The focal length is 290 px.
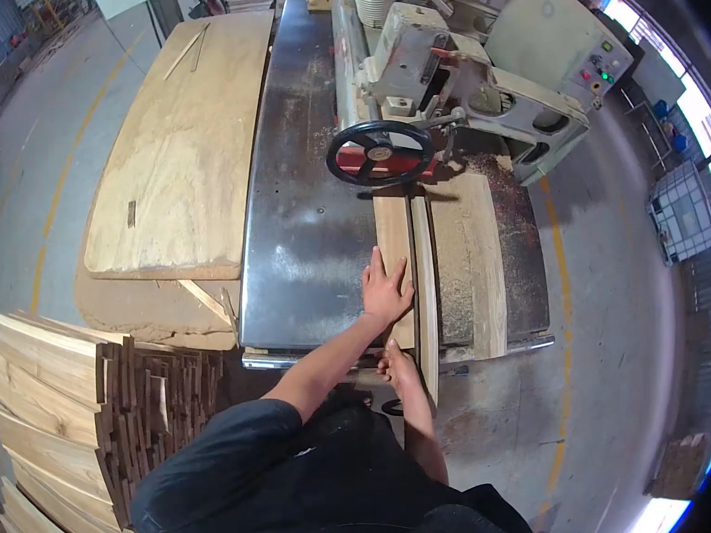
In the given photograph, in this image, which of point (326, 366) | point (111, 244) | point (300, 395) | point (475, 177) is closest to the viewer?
point (300, 395)

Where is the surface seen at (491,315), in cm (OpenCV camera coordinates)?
(36.6, 13.0, 70.0)

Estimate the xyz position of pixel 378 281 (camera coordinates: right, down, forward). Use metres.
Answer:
(0.053, 0.034, 0.651)

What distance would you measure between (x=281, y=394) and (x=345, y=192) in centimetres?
53.4

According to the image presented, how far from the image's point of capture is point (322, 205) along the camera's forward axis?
28.15 inches

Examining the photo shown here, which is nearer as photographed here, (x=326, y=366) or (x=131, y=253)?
(x=326, y=366)

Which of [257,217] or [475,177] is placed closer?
[257,217]

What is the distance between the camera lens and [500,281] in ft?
2.376

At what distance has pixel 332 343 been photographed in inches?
18.12

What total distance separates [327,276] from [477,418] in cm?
144.9

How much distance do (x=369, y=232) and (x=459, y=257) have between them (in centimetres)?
25.6

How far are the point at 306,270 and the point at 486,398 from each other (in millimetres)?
1454

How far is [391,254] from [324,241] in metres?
0.166

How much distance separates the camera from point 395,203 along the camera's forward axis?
0.720 m

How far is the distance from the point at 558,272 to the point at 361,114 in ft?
6.387

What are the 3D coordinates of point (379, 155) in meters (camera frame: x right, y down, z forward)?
(0.054, -0.229, 0.563)

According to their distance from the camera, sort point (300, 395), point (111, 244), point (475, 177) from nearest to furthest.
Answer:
point (300, 395)
point (111, 244)
point (475, 177)

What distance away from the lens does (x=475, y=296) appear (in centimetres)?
71.7

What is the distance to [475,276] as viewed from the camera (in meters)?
0.729

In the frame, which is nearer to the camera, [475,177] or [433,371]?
[433,371]

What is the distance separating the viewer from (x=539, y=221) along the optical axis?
5.948ft

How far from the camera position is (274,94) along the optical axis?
77.7 cm

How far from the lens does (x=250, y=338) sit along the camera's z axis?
2.054ft
